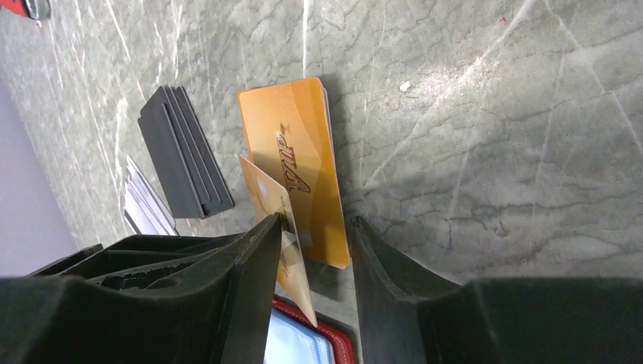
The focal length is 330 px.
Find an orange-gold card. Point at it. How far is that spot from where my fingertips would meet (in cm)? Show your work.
Where the fingertips would meet: pixel (314, 221), depth ≈ 14.9 cm
Orange-gold card: pixel (284, 115), depth ≈ 14.9 cm
Ahead = object depth − fingertip depth = 14.9 − 14.9 = 0.0 cm
Right of the fingertips ≈ -1.4 cm
Down from the fingertips ≈ -4.8 cm
Distance = √(ahead² + right² + down²) = √(0.0² + (-1.4)² + (-4.8)²) = 5.0 cm
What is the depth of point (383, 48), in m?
0.12
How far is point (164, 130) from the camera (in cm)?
23.9
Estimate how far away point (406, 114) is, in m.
0.12
